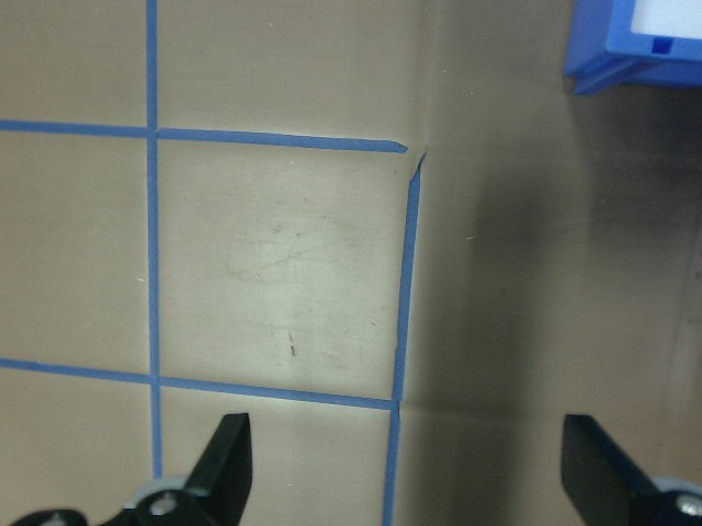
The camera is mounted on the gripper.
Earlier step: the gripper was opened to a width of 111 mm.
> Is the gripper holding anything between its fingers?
No, it's empty.
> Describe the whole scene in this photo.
A tan surface is marked with a grid of blue tape on the left. Part of a blue plastic object with a white area shows in the top right corner, and soft shadows fall across the right side. Two dark gripper fingers reach in from the bottom edge.
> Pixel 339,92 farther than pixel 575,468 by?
Along the optical axis, pixel 339,92 is offset behind pixel 575,468 by 30.6 centimetres.
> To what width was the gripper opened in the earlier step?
111 mm
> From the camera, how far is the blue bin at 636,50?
Seen from the camera, the blue bin at 636,50 lies at a depth of 28.5 centimetres.
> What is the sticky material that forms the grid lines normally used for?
It is tape, normally used for masking off areas or marking out lines on a surface.
